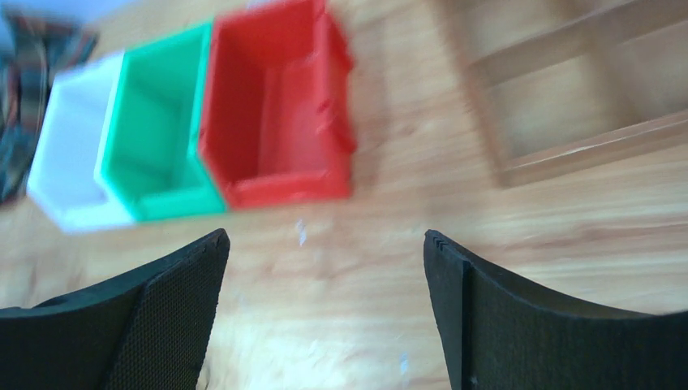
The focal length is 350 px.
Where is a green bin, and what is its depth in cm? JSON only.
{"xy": [153, 174], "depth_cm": 38.2}
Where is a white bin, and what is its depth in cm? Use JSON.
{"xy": [79, 203], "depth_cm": 42.0}
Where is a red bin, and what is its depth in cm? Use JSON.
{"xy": [278, 141], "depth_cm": 36.0}
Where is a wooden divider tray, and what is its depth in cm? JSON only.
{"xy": [574, 64], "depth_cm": 26.9}
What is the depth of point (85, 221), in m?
0.395
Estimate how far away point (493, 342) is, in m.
0.082
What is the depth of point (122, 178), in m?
0.348
